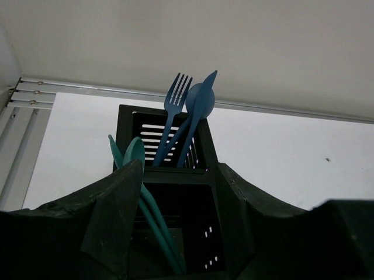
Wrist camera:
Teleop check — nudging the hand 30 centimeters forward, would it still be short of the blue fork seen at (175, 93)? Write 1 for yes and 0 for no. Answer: 0
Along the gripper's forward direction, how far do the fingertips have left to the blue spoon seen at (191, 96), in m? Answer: Approx. 0.126 meters
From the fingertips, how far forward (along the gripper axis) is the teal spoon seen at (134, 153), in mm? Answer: Approx. 22 millimeters
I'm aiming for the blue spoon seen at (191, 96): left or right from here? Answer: Right
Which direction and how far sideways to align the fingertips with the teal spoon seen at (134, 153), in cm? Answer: Left: 3.4 centimeters
